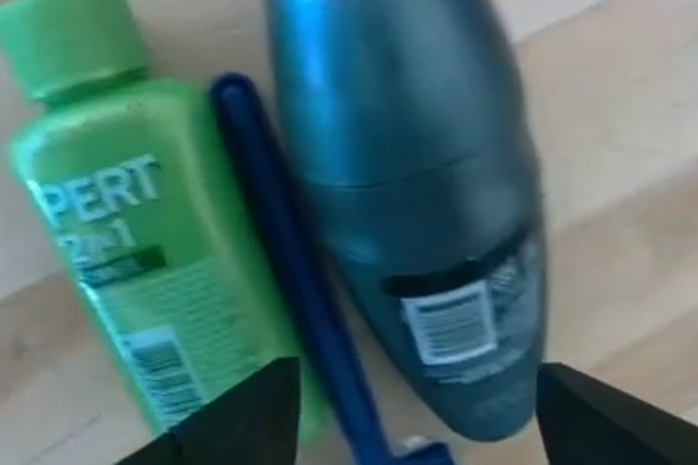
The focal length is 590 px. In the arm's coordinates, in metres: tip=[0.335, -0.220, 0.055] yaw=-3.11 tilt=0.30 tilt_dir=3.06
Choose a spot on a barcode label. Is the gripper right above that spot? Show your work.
Barcode label: pixel (452, 315)
Where the gripper would land: (399, 354)
Gap right in the picture ~ 0.008 m
Gap up in the picture ~ 0.010 m
Picture right, in the arm's axes = (cos(yaw), sin(yaw)) = (cos(-3.11), sin(-3.11)) = (-1.000, -0.032)
Picture up, in the arm's axes = (-sin(yaw), cos(yaw)) = (0.032, -1.000)
Move = gap right * picture right + gap up * picture up = 0.008 * (-1.000, -0.032) + 0.010 * (0.032, -1.000) = (-0.008, -0.010) m
Goal = tip + move = (0.335, -0.220) + (-0.008, -0.010) = (0.327, -0.230) m
Distance to move = sqrt((-0.008)**2 + (-0.010)**2) = 0.013 m
Lined up (within 0.02 m)? 0.013 < 0.02, so yes
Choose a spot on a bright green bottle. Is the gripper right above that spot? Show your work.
Bright green bottle: pixel (118, 160)
Where the gripper would land: (399, 354)
Gap right in the picture ~ -0.049 m
Gap up in the picture ~ 0.041 m
Picture right, in the arm's axes = (cos(yaw), sin(yaw)) = (cos(-3.11), sin(-3.11)) = (-1.000, -0.032)
Picture up, in the arm's axes = (-sin(yaw), cos(yaw)) = (0.032, -1.000)
Move = gap right * picture right + gap up * picture up = -0.049 * (-1.000, -0.032) + 0.041 * (0.032, -1.000) = (0.050, -0.039) m
Goal = tip + move = (0.335, -0.220) + (0.050, -0.039) = (0.385, -0.259) m
Distance to move = sqrt(0.050**2 + (-0.039)**2) = 0.063 m
Lined up (within 0.02 m)? 0.063 >= 0.02, so no
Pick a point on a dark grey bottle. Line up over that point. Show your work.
Dark grey bottle: pixel (400, 84)
Where the gripper would land: (399, 354)
Gap right in the picture ~ -0.005 m
Gap up in the picture ~ 0.053 m
Picture right, in the arm's axes = (cos(yaw), sin(yaw)) = (cos(-3.11), sin(-3.11)) = (-1.000, -0.032)
Picture up, in the arm's axes = (-sin(yaw), cos(yaw)) = (0.032, -1.000)
Move = gap right * picture right + gap up * picture up = -0.005 * (-1.000, -0.032) + 0.053 * (0.032, -1.000) = (0.007, -0.053) m
Goal = tip + move = (0.335, -0.220) + (0.007, -0.053) = (0.342, -0.273) m
Distance to move = sqrt(0.007**2 + (-0.053)**2) = 0.053 m
Lined up before the move (within 0.02 m)? 0.053 >= 0.02, so no
